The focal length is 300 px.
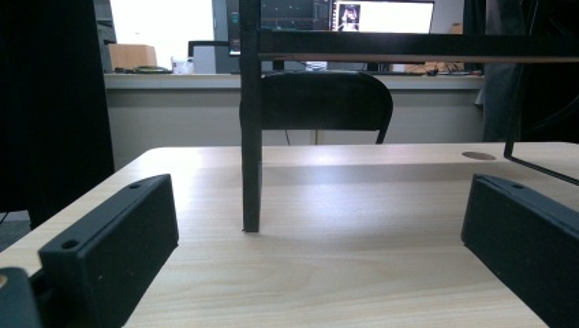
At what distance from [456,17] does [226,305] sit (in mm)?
4145

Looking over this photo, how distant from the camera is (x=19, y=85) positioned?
1103 mm

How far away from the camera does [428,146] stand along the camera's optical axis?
1.947 feet

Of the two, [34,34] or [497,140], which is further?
[497,140]

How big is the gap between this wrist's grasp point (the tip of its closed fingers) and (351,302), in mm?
127

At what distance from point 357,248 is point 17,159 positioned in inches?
56.18

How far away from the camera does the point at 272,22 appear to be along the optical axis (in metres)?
1.71

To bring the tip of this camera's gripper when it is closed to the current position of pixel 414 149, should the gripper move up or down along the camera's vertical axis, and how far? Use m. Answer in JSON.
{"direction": "up", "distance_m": 0.036}

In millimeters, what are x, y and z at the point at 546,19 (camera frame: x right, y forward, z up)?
(1050, 1204, 590)

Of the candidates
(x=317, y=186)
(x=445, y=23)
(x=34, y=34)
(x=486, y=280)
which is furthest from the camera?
(x=445, y=23)

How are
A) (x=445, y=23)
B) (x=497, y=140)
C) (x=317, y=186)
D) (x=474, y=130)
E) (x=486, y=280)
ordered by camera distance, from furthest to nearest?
(x=445, y=23) > (x=474, y=130) > (x=497, y=140) > (x=317, y=186) > (x=486, y=280)

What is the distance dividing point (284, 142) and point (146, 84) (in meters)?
0.70

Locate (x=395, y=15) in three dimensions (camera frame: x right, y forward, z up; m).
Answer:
(0.618, 1.719, 0.867)

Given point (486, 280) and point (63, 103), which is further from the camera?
point (63, 103)

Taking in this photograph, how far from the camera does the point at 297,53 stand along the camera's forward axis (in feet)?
0.81

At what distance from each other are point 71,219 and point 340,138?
4.260 feet

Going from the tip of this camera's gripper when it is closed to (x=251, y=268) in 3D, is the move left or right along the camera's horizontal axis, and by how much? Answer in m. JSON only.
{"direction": "left", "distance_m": 0.039}

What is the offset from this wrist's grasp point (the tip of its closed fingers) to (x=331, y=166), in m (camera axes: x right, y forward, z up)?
(0.058, 0.364, 0.005)

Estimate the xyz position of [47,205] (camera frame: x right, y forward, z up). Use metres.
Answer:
(-1.014, 1.233, -0.172)

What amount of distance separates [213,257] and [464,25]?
84.80 inches

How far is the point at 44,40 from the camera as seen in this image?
1.11 metres

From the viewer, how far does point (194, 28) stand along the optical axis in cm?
332.0

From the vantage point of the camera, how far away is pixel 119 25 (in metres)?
3.40

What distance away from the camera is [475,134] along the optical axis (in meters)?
1.62

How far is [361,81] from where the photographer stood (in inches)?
30.76

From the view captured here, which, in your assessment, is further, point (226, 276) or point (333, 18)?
point (333, 18)

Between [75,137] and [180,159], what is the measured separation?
98.4cm
